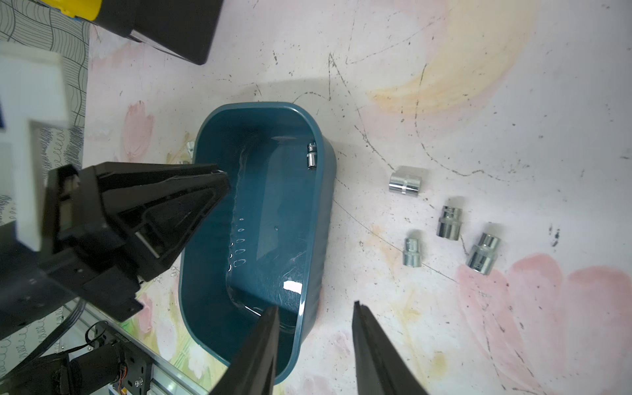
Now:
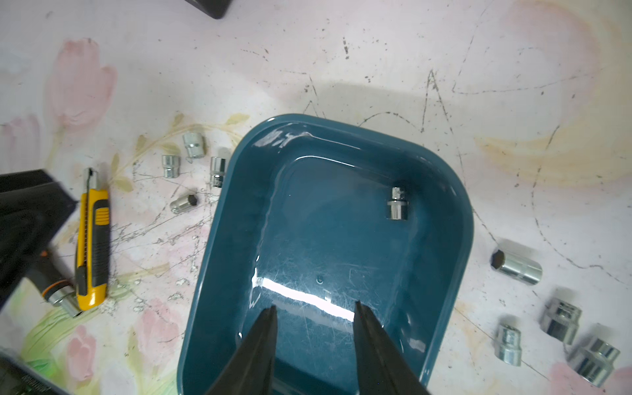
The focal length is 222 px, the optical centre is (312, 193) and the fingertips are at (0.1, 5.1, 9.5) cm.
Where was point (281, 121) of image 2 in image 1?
[216, 112]
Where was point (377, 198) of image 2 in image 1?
[302, 155]
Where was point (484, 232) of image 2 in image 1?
[384, 165]
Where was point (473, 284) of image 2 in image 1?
[382, 209]
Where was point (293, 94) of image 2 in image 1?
[248, 99]
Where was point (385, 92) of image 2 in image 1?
[302, 79]
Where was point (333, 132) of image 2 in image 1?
[253, 110]
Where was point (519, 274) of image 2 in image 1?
[403, 189]
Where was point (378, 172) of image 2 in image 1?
[300, 136]
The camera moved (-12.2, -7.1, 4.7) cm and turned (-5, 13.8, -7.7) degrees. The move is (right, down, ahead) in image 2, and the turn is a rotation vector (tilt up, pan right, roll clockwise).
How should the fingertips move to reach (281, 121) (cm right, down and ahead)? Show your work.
Match in image 1: (216, 112)
Lens distortion: small
With the camera's turn undone = (216, 112) rotated by (5, -13.8, 7.7) degrees = (154, 56)
Shift in x = 154 - 281 = -127 px
Pixels from centre = 154 - 312 = -158 px
Depth = (focal length · move right - pixels from centre · move ahead) / shift = (222 · (-12.2) - (-158) · 4.7) / (-127) = (-2708.4 - (-742.6)) / (-127) = -1965.8 / (-127) = 15.5 cm
Right of the camera ≈ -2.2 cm
Down from the camera ≈ -4.7 cm
Offset = (right, down, depth) - fingertips = (-2.2, -4.7, 15.5) - (0.1, 5.1, 9.5) = (-2.3, -9.8, 6.0) cm
If I closed now, would that point be between the fingertips? no
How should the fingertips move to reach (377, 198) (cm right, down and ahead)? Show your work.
Match in image 1: (302, 155)
Lens distortion: small
With the camera's turn undone = (302, 155) rotated by (5, -13.8, 7.7) degrees = (253, 128)
Shift in x = 253 - 377 = -124 px
Pixels from centre = 253 - 312 = -59 px
Depth = (focal length · move right - pixels from centre · move ahead) / shift = (222 · (-12.2) - (-59) · 4.7) / (-124) = (-2708.4 - (-277.3)) / (-124) = -2431.1 / (-124) = 19.6 cm
Right of the camera = (x - centre x) · depth / focal length = (377 - 312) · 19.6 / 222 = 5.7 cm
Down from the camera = (y - centre y) · depth / focal length = (198 - 193) · 19.6 / 222 = 0.4 cm
Offset = (right, down, depth) - fingertips = (5.7, 0.4, 19.6) - (0.1, 5.1, 9.5) = (5.6, -4.7, 10.1) cm
If I closed now, would that point be between the fingertips? no
